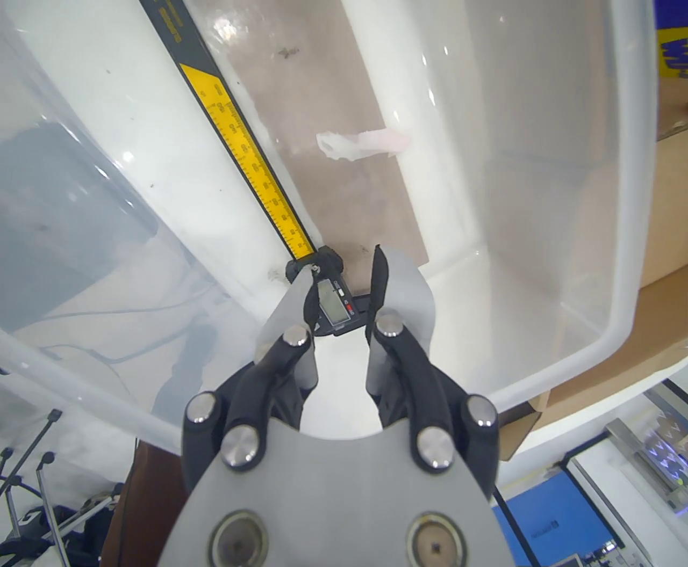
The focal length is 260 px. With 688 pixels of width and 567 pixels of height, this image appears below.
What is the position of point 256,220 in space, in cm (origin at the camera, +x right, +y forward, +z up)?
(-5.1, 15.3, 3.1)

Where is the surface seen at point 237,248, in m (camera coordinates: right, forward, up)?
(-0.066, 0.160, 0.015)

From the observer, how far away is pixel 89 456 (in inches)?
50.81

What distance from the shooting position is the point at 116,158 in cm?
12.5

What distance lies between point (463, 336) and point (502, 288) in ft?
0.141

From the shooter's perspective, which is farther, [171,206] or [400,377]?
[171,206]

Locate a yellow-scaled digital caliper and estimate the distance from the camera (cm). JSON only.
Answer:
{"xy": [253, 155], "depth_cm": 12.7}

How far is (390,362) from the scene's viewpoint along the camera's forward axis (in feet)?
0.268

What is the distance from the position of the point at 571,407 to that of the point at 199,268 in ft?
1.089

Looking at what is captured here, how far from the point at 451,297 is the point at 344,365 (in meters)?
0.101

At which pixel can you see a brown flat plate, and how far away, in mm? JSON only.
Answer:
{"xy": [334, 97], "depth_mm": 126}

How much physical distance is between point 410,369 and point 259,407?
0.043 m

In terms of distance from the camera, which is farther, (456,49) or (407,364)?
(456,49)

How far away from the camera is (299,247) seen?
0.154 metres

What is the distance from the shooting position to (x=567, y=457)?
3006 mm

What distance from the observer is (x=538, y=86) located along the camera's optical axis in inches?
3.58

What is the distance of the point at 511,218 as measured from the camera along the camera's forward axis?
139mm

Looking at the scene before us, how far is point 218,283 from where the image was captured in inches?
6.69

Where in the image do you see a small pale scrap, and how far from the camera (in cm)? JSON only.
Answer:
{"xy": [360, 144], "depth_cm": 13.9}

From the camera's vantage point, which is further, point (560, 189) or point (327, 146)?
point (327, 146)
